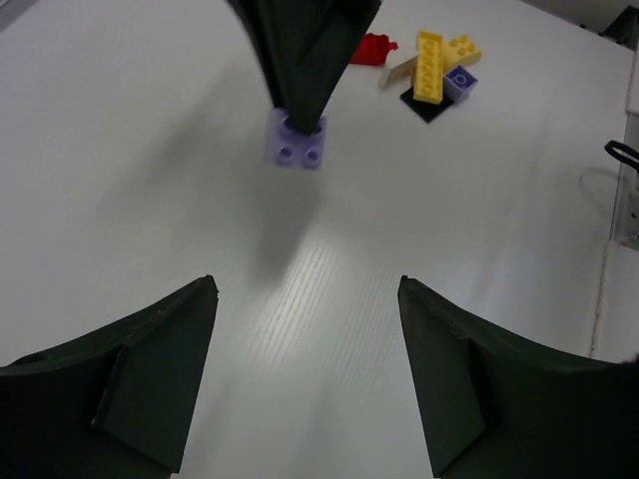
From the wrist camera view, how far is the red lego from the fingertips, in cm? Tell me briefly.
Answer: My estimate: 39.7 cm.
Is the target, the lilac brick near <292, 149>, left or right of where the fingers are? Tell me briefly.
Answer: Confirmed: left.
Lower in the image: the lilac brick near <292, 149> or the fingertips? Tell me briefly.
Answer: The fingertips are lower in the image.
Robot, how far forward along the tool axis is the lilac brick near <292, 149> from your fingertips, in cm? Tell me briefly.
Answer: About 10.6 cm, forward only.
